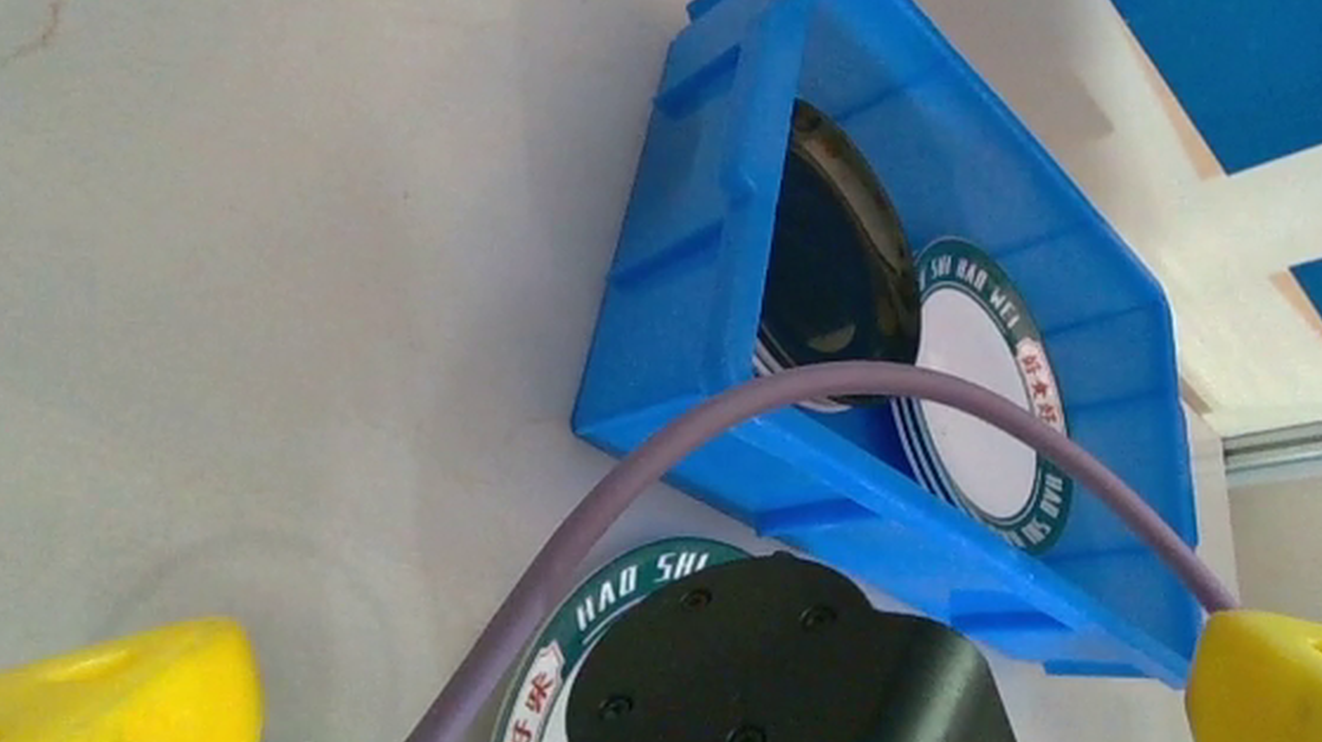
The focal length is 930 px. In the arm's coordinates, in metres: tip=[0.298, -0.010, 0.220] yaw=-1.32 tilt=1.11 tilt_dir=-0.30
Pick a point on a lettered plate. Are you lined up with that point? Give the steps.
Lettered plate: at (552, 660)
Going straight down, the gripper lands at: (119, 707)
Offset right in the picture ≈ 0.119 m
Offset up in the picture ≈ 0.016 m
Picture right, in the arm's axes = (cos(yaw), sin(yaw)) = (cos(-1.32), sin(-1.32)) = (0.248, -0.969)
Picture up, in the arm's axes = (-sin(yaw), cos(yaw)) = (0.969, 0.248)
Move = offset right * picture right + offset up * picture up = 0.119 * (0.248, -0.969) + 0.016 * (0.969, 0.248) = (0.045, -0.111) m
Target = tip + move = (0.298, -0.010) + (0.045, -0.111) = (0.343, -0.121) m
Distance to move = sqrt(0.045^2 + (-0.111)^2) = 0.120 m
Lined up (within 0.02 m)? 0.120 >= 0.02, so no
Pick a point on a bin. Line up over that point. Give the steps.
Bin: at (729, 225)
Going straight down, the gripper lands at: (119, 707)
Offset right in the picture ≈ 0.123 m
Offset up in the picture ≈ 0.146 m
Picture right, in the arm's axes = (cos(yaw), sin(yaw)) = (cos(-1.32), sin(-1.32)) = (0.248, -0.969)
Picture up, in the arm's axes = (-sin(yaw), cos(yaw)) = (0.969, 0.248)
Move = offset right * picture right + offset up * picture up = 0.123 * (0.248, -0.969) + 0.146 * (0.969, 0.248) = (0.172, -0.083) m
Target = tip + move = (0.298, -0.010) + (0.172, -0.083) = (0.470, -0.093) m
Distance to move = sqrt(0.172^2 + (-0.083)^2) = 0.191 m
Lined up already (within 0.02 m)? 0.191 >= 0.02, so no
